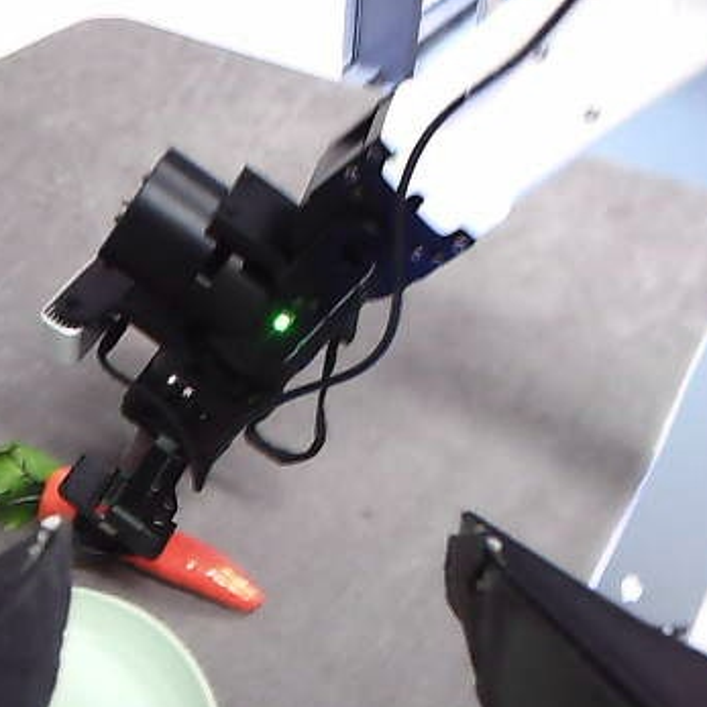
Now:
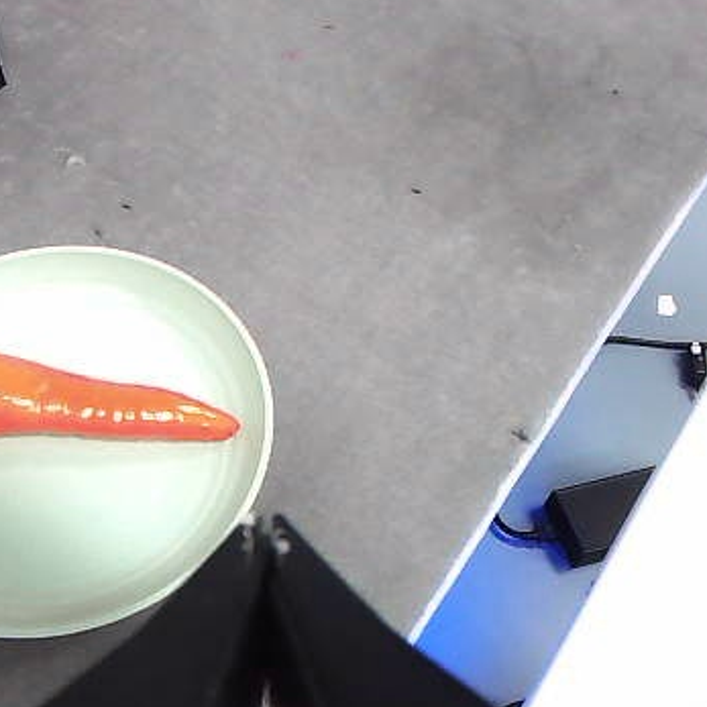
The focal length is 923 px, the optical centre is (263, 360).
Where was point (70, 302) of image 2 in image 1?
hidden
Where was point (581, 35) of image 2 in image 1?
[508, 365]
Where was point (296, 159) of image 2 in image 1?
[253, 488]
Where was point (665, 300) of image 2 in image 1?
[629, 582]
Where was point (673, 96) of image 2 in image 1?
[596, 419]
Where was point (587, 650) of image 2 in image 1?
out of view
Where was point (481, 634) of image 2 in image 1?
out of view
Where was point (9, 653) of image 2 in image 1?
out of view
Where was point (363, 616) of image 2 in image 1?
on the gripper
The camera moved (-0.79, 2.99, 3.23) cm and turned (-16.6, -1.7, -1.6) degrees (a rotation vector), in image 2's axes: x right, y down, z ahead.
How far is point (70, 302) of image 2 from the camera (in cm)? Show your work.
In image 1: hidden, so can't triangulate
Estimated depth ~ 47.0 cm
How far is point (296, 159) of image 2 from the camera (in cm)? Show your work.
In image 1: (253, 488)
Lens distortion: small
With the camera's turn undone = (253, 488) rotated by (16.6, 1.7, 1.6) degrees = (281, 219)
Parallax in y = 219 - 159 = 60 px
Pixels from centre = 219 - 360 = -141 px
Depth = (focal length * move down - pixels from centre * move ahead) / parallax = (923 * 2.99 - (-141) * 3.23) / 60 = (2759.77 - (-455.43)) / 60 = 3215.2 / 60 = 53.6 cm
